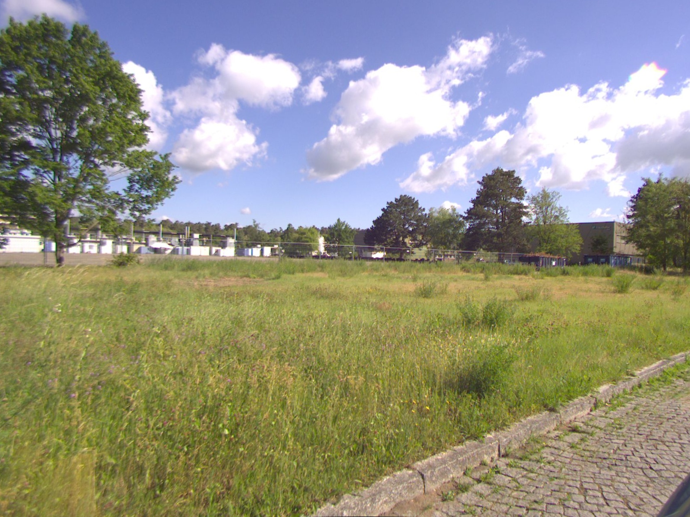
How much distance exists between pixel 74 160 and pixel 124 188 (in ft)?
8.28

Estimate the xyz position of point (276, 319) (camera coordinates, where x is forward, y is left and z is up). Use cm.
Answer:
(694, 109, -93)

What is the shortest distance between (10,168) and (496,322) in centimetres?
2021

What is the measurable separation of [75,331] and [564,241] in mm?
82316

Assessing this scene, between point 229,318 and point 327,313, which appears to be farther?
point 327,313

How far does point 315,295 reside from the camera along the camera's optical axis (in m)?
12.8

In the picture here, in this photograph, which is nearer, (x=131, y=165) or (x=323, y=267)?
(x=131, y=165)

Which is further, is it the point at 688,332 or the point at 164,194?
the point at 164,194

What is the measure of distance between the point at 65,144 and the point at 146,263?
7.01m

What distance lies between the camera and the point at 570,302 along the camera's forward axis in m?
13.3

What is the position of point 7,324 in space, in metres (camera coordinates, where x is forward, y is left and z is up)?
(5.27, 3.99, -0.76)

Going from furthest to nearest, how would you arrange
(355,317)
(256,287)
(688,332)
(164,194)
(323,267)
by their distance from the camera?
(323,267) > (164,194) > (256,287) > (688,332) > (355,317)

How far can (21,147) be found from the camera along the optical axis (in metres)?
19.9

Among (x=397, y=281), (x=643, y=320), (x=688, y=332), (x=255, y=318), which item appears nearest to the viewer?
(x=255, y=318)

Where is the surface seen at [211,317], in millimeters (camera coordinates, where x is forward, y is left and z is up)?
(6098, 1857, -797)

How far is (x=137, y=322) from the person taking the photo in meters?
5.26

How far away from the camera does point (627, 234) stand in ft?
148

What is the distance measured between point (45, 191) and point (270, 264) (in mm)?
11649

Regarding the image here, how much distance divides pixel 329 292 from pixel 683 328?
8.96 metres

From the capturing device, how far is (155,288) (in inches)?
455

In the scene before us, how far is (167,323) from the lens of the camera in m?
5.61

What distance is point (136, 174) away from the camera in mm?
24260

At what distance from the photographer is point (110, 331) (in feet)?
18.1
